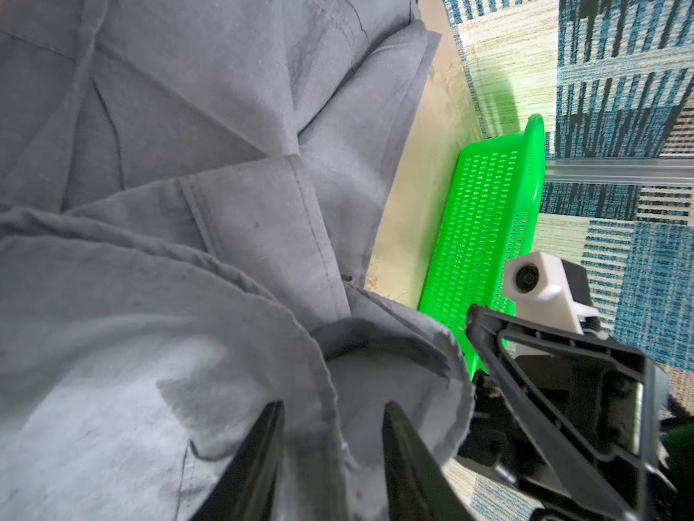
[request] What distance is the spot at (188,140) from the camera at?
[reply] about 12.5 centimeters
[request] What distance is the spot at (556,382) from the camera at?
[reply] about 16.3 centimeters
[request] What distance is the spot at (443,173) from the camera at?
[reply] about 43.0 centimeters
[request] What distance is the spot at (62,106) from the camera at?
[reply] about 9.1 centimeters
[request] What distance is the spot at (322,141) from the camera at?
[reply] about 19.6 centimeters
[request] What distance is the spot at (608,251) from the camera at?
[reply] about 55.5 centimeters
